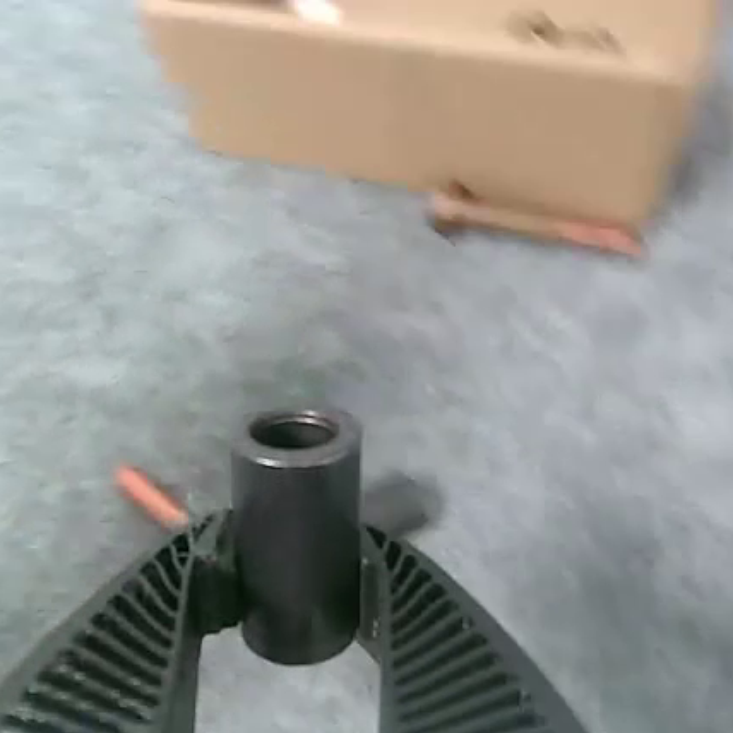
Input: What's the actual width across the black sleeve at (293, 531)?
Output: About 1.8 centimetres, judging by the image.
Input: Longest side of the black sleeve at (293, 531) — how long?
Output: Roughly 3.6 centimetres at its longest.
